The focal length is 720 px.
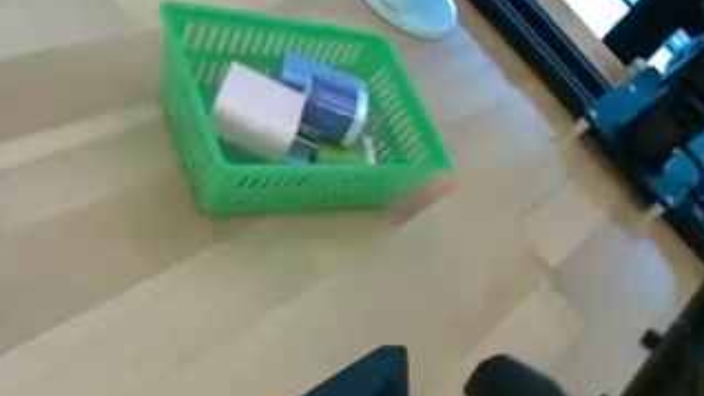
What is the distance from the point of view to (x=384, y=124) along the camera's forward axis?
1.590 feet

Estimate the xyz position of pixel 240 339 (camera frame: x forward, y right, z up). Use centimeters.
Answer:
(37.8, -5.5, -7.3)

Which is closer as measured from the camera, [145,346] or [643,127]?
[145,346]

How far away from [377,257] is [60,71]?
20.3 cm

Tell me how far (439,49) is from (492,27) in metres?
0.103

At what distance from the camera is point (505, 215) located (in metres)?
0.543

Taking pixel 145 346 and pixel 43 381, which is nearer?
pixel 43 381

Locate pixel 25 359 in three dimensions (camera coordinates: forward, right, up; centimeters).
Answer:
(32.8, -13.6, -6.9)

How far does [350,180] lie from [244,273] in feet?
0.258

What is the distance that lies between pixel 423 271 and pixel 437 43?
0.251 meters

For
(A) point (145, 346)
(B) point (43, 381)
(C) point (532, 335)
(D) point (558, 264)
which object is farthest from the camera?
(D) point (558, 264)

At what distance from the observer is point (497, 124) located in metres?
0.607

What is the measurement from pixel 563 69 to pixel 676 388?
1.503ft

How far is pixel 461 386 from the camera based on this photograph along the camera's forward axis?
424 mm

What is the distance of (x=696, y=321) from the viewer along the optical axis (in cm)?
29.2

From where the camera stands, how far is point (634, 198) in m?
0.655

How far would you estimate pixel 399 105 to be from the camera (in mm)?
477

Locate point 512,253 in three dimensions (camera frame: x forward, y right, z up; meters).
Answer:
(0.519, 0.119, -0.041)

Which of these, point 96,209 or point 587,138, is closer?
point 96,209

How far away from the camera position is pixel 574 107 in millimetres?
674

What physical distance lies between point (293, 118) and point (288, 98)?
0.013 metres

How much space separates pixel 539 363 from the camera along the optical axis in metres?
0.465

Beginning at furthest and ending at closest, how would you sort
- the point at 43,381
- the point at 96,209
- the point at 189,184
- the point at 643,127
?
the point at 643,127 > the point at 189,184 > the point at 96,209 > the point at 43,381
